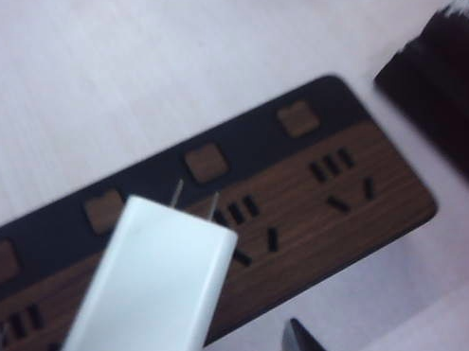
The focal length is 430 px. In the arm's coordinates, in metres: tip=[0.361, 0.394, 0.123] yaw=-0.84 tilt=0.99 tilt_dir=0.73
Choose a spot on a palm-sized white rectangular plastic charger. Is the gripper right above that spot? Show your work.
Palm-sized white rectangular plastic charger: pixel (136, 335)
Where the gripper would land: (143, 329)
Error right in the picture ~ -0.002 m
Error up in the picture ~ -0.001 m
Picture right, in the arm's axes = (cos(yaw), sin(yaw)) = (cos(-0.84), sin(-0.84)) = (0.667, -0.745)
Picture up, in the arm's axes = (-sin(yaw), cos(yaw)) = (0.745, 0.667)
Move = error right * picture right + error up * picture up = -0.002 * (0.667, -0.745) + (-0.001) * (0.745, 0.667) = (-0.002, 0.001) m
Target = tip + move = (0.361, 0.394) + (-0.002, 0.001) = (0.359, 0.395) m
Length of the move = sqrt((-0.002)**2 + 0.001**2) = 0.002 m
Lined up (within 0.02 m)? 0.002 < 0.02, so yes
